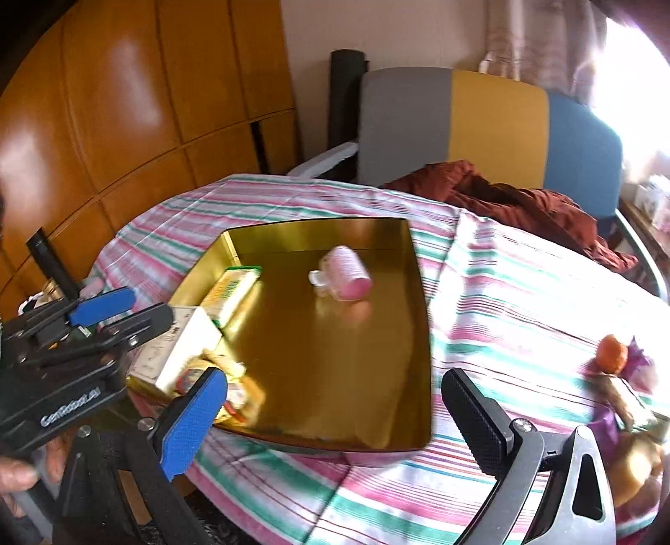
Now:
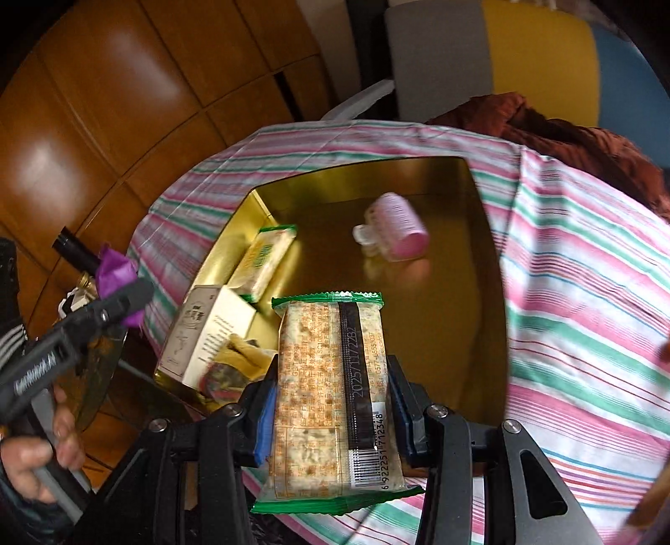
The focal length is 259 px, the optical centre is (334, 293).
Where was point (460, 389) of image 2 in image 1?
[397, 399]
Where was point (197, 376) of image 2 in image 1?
[171, 379]
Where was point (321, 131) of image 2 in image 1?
[286, 186]
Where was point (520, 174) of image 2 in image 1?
[456, 233]
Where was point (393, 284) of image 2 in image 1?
[339, 320]
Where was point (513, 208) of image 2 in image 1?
[445, 261]
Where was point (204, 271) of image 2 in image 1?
[177, 297]
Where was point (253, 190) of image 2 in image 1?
[224, 232]
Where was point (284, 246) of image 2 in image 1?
[248, 283]
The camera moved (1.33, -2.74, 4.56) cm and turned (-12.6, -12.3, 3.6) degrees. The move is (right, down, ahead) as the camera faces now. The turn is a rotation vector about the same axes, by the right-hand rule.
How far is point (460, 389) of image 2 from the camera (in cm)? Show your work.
Same point in image 1: (397, 399)
Lens distortion: too large to triangulate
Depth by eye: about 16.3 cm
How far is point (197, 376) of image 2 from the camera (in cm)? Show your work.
Same point in image 1: (171, 379)
Lens distortion: too large to triangulate
Depth by eye: about 18.5 cm
